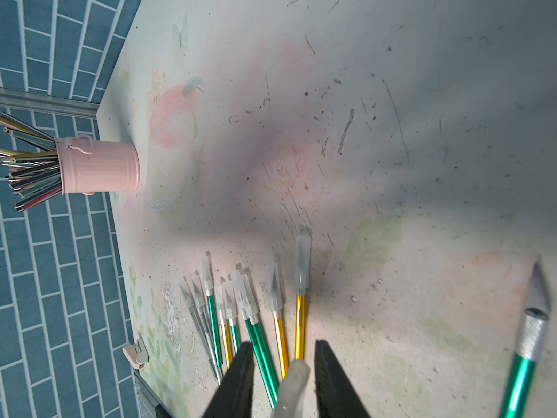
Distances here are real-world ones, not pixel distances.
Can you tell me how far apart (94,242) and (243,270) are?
63.0 centimetres

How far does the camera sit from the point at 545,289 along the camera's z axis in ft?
0.357

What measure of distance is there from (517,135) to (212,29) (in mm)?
279

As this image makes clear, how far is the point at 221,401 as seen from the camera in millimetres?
64

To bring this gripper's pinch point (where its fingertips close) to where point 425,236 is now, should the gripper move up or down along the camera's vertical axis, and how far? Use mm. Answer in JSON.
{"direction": "up", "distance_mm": 38}

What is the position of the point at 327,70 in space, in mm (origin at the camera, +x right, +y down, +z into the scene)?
(36, -93, 173)

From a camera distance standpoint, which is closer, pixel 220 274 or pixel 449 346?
pixel 449 346

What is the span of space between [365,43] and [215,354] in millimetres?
361

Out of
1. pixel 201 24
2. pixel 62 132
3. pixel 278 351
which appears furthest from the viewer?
pixel 62 132

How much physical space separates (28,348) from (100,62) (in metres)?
0.652

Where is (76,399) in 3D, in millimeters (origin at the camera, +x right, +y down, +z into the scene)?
(-533, 466, 597)

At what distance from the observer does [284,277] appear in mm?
222

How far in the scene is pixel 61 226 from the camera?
61.9 centimetres

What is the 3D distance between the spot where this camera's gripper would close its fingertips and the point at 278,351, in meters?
0.157

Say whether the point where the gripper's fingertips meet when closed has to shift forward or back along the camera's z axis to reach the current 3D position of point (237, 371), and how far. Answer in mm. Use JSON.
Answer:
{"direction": "back", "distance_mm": 19}

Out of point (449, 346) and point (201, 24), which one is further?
point (201, 24)

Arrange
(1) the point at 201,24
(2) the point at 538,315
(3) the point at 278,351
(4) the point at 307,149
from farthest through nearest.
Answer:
(1) the point at 201,24 → (3) the point at 278,351 → (4) the point at 307,149 → (2) the point at 538,315

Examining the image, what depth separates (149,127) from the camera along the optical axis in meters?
0.407

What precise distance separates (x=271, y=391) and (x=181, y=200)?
260 mm

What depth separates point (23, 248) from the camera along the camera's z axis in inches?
22.26

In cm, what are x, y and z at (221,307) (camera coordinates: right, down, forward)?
(-7.1, 11.5, 28.9)

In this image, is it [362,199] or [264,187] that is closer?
[362,199]

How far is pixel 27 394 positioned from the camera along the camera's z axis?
53.9 centimetres

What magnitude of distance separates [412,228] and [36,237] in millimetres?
822

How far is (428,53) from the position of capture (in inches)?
5.19

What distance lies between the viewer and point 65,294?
1.997 feet

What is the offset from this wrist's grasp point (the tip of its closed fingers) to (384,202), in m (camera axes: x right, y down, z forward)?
(0.069, -0.057, 0.061)
